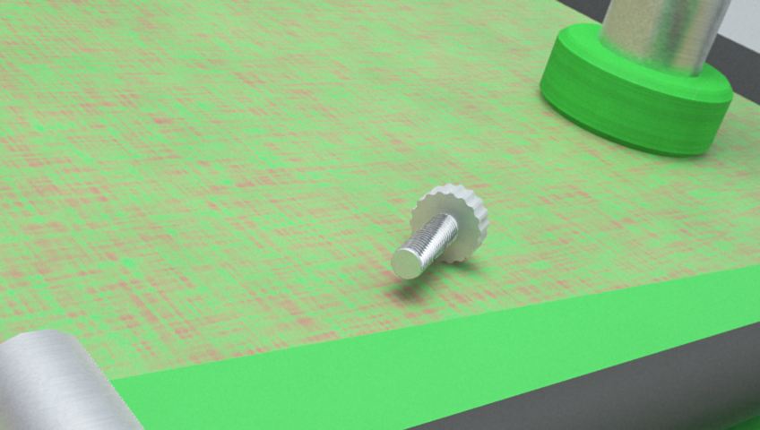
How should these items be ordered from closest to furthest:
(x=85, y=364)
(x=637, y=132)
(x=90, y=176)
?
1. (x=85, y=364)
2. (x=90, y=176)
3. (x=637, y=132)

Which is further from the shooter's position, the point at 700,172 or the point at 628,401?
the point at 700,172

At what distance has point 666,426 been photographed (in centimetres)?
25.1

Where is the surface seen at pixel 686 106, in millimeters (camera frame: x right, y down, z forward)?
(141, -50, 480)

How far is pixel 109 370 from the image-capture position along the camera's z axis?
242 millimetres

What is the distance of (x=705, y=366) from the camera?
0.27 meters

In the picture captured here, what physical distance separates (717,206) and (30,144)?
0.941 feet

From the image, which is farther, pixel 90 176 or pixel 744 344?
pixel 90 176

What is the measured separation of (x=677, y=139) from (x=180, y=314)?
0.30 meters

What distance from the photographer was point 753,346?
0.940 ft

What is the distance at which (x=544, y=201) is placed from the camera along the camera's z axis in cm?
40.6

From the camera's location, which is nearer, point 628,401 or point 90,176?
point 628,401

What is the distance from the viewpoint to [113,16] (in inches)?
17.82

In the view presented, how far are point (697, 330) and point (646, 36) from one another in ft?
0.62

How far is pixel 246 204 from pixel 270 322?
0.07 m

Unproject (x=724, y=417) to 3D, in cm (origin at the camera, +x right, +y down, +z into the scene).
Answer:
(8.9, 5.2, 27.0)

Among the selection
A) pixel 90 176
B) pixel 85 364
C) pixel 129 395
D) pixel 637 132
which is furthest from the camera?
pixel 637 132

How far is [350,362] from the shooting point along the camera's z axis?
0.890ft

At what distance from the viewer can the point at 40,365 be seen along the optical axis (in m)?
0.19

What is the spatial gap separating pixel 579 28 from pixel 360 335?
29.1cm

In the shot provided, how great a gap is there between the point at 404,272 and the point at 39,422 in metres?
0.14

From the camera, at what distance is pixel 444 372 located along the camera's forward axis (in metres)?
0.28

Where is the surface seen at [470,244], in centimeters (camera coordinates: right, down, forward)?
(2.9, 0.9, 32.9)
